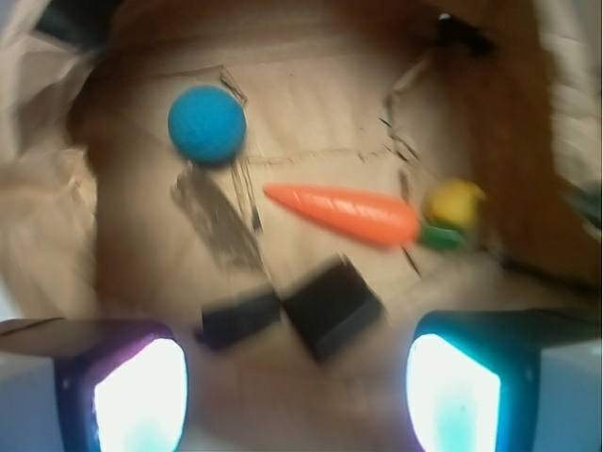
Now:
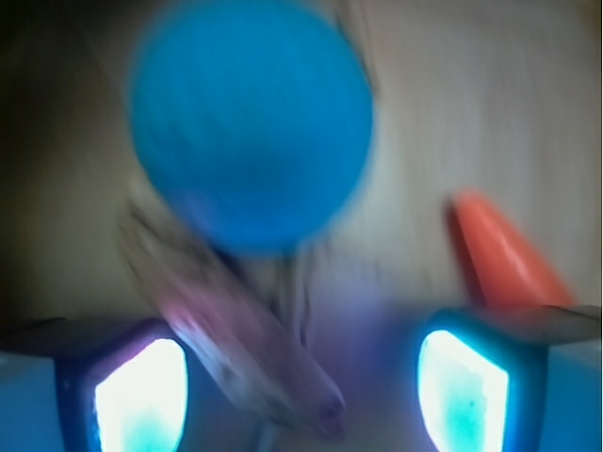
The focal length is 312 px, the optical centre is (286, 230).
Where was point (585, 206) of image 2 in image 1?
[348, 112]
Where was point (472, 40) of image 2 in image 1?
[277, 62]
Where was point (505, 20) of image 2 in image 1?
[288, 48]
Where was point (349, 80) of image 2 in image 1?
[228, 102]
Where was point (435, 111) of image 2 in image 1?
[271, 96]
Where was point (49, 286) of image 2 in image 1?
[142, 215]
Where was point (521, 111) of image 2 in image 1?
[306, 84]
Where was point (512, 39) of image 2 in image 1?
[293, 55]
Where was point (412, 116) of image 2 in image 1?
[262, 101]
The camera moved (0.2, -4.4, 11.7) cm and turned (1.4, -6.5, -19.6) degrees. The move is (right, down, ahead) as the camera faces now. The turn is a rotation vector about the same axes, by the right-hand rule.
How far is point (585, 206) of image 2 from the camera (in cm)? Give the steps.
Match in image 1: (348, 112)
Lens distortion: too large to triangulate
Estimated depth: about 7.7 cm
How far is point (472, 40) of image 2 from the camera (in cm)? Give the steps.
Match in image 1: (277, 62)
Lens distortion: too large to triangulate
Estimated depth: about 7.5 cm
